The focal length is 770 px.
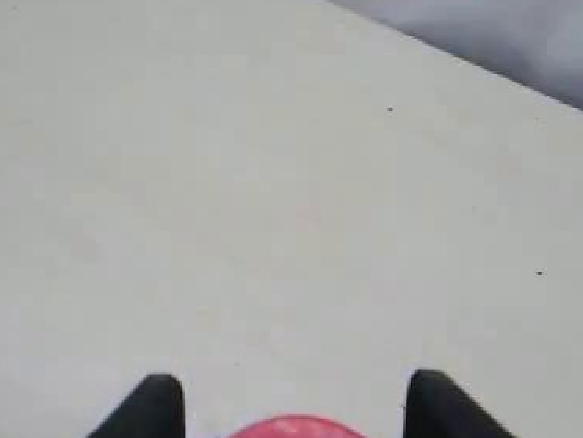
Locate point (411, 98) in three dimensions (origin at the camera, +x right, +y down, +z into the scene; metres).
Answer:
(0.056, -0.056, 0.366)

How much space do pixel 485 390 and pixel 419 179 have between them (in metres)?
0.096

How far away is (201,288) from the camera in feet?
1.010

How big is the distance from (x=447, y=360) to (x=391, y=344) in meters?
0.023

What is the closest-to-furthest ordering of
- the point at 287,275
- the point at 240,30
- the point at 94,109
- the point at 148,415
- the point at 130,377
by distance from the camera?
the point at 148,415
the point at 130,377
the point at 287,275
the point at 94,109
the point at 240,30

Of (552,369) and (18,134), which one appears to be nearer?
(552,369)

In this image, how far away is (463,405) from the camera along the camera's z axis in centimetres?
10.4

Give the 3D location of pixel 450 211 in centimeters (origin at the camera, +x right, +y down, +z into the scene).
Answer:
(6.9, -0.3, 33.8)

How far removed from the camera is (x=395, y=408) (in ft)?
0.959

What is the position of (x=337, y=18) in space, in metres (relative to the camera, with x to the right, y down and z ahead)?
(0.022, -0.098, 0.384)

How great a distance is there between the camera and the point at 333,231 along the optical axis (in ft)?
1.071

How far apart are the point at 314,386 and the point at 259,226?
0.072 m

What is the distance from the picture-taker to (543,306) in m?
0.320

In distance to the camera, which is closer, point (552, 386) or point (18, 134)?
point (552, 386)

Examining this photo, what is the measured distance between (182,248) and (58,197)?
5.7cm

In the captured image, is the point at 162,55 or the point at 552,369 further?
the point at 162,55

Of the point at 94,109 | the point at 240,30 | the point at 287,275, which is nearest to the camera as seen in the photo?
the point at 287,275

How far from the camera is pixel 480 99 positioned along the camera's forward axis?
36.9cm

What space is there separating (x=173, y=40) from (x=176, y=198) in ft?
0.285

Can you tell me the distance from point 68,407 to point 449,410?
210 millimetres

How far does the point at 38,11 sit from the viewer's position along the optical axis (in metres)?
0.367

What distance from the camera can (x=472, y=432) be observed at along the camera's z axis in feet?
0.312

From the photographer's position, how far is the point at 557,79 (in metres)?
0.379
